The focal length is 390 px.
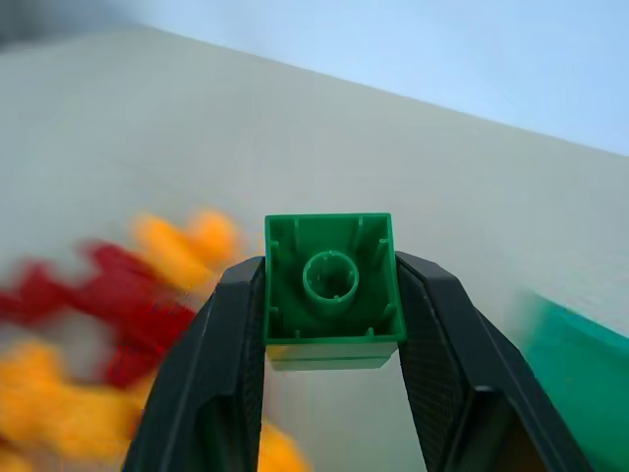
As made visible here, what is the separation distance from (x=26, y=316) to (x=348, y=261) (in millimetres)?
250

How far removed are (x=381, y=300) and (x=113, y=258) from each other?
9.38 inches

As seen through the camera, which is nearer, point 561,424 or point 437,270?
point 561,424

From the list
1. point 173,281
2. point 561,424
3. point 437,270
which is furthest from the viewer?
point 173,281

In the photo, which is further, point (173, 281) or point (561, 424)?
point (173, 281)

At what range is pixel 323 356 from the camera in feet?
0.302

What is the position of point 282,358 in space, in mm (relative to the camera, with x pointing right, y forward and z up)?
(-6, 93, -29)

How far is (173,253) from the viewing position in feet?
0.879

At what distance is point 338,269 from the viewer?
93 millimetres

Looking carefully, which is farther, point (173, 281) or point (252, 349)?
point (173, 281)

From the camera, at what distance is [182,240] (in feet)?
0.920

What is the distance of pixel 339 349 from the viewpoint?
8.6 centimetres

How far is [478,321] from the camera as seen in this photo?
0.067 m

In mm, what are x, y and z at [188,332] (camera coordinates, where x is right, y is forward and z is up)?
(-21, 67, -17)

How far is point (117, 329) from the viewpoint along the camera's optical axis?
23.7 cm

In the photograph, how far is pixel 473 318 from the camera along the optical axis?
0.067 m

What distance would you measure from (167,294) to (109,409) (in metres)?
0.077

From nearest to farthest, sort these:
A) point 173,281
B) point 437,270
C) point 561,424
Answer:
point 561,424
point 437,270
point 173,281

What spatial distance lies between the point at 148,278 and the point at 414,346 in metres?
0.225

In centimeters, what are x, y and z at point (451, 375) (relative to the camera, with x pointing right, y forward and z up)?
(2.2, 6.1, -2.2)

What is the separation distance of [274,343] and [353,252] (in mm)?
32

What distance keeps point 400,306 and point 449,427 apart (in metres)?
0.027

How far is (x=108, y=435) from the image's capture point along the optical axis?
187 mm
